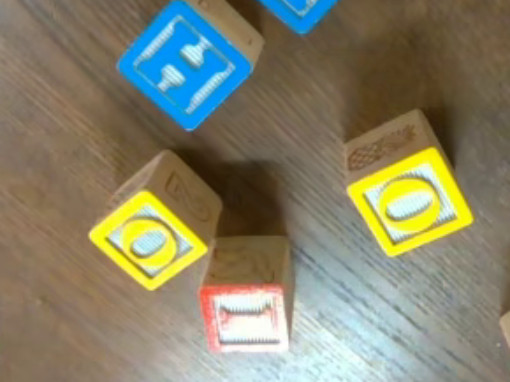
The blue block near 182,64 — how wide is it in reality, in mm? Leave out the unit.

30

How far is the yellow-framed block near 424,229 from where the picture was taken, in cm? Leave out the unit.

18.0

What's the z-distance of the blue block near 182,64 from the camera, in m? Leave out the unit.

0.166

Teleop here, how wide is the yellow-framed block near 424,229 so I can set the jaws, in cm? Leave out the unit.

3.0

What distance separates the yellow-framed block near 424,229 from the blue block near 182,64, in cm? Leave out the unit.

9.1

